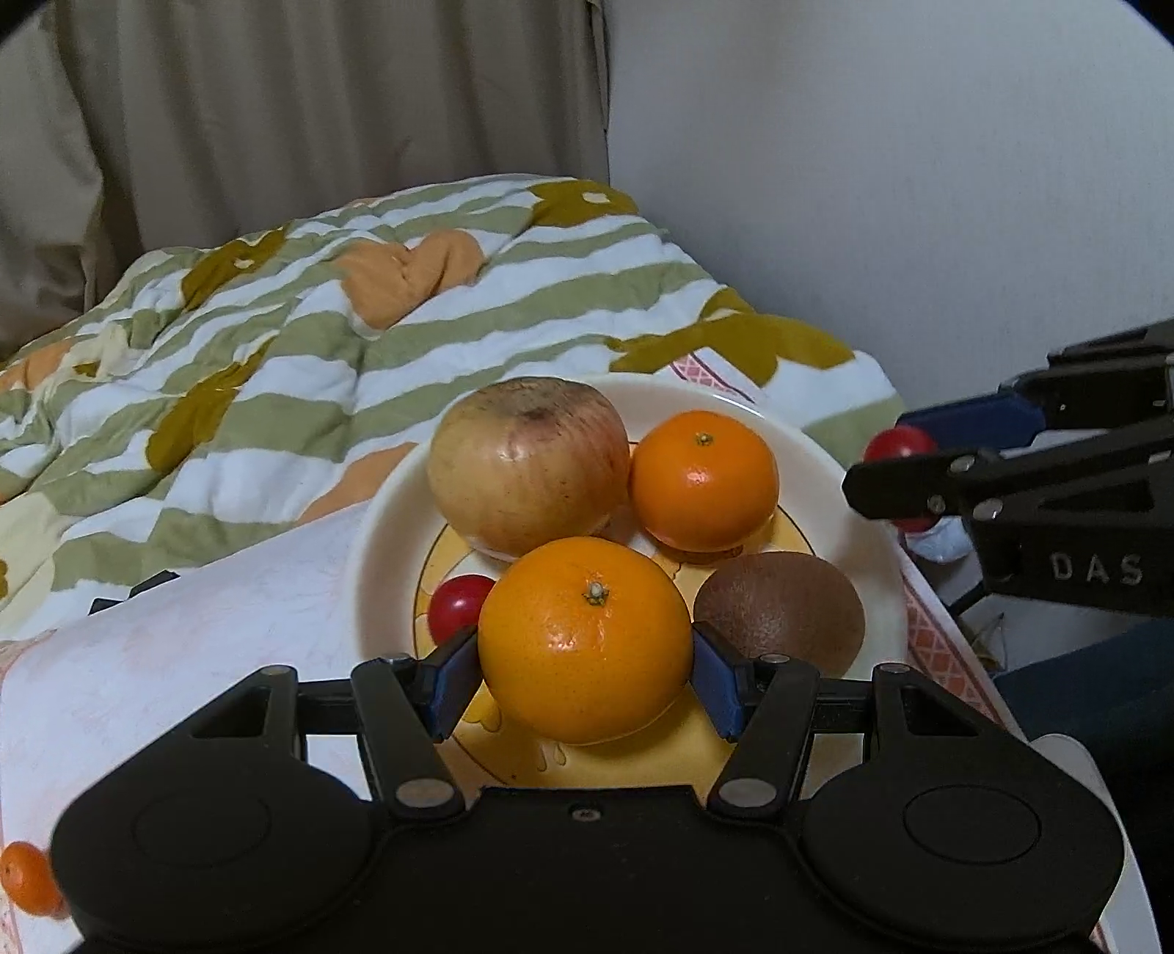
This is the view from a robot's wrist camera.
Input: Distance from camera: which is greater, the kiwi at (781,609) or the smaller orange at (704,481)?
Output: It's the smaller orange.
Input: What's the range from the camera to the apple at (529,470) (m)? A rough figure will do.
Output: 0.17 m or so.
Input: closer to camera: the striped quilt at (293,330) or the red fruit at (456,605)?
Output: Closer: the red fruit
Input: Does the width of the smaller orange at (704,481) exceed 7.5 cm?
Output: no
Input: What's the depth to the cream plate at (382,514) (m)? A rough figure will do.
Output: About 0.20 m.
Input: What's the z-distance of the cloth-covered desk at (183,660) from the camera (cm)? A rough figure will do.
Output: I'd estimate 19 cm.
